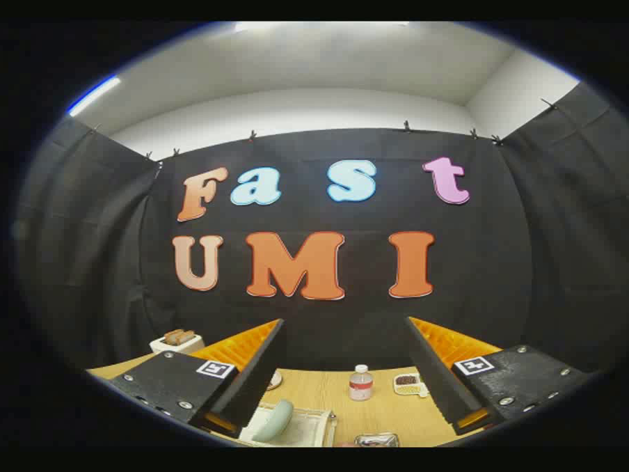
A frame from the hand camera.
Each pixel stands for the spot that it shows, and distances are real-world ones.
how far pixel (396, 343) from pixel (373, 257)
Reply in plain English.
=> The segment joining pixel (396, 343) and pixel (373, 257) has a length of 13.2 inches.
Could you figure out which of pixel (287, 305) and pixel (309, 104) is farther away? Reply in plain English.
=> Of pixel (287, 305) and pixel (309, 104), the more distant from the viewpoint is pixel (309, 104).
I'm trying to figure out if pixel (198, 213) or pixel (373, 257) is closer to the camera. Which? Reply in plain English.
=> Of pixel (198, 213) and pixel (373, 257), nearest the camera position is pixel (373, 257).
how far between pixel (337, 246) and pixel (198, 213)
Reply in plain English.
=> Between pixel (337, 246) and pixel (198, 213), the distance is 23.7 inches.
